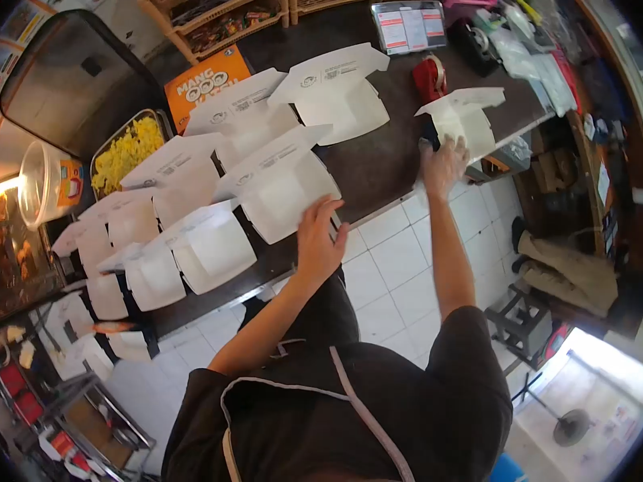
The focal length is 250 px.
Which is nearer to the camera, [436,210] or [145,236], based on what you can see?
[436,210]

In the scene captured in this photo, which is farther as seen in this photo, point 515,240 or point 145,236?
point 515,240

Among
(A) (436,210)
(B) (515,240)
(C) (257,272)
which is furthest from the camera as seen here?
(B) (515,240)

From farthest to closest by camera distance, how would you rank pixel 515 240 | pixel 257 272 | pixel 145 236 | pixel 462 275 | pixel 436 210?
pixel 515 240 → pixel 145 236 → pixel 257 272 → pixel 436 210 → pixel 462 275

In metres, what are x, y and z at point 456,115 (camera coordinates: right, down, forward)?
(0.383, -0.352, 0.553)

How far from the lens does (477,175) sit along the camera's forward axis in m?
1.278

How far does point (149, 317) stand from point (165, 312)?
0.200ft

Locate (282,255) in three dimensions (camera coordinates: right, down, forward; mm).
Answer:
(-89, 33, 557)

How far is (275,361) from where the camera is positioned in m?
0.366

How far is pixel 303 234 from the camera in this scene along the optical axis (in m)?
0.415

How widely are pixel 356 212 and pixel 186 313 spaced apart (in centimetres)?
49.6

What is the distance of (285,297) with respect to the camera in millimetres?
389

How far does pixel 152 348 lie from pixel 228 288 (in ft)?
1.194

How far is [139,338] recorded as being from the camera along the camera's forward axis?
2.163ft

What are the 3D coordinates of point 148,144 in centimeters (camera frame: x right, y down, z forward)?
(-45.2, -25.2, 49.4)

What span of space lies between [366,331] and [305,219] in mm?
1302

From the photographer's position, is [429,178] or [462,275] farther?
[429,178]

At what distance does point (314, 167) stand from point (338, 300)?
1.203ft

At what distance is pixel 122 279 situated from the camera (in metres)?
0.513

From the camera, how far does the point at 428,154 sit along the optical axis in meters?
0.478

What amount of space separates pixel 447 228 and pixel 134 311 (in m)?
0.773

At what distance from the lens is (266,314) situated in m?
0.378

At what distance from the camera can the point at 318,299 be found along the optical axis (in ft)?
2.166
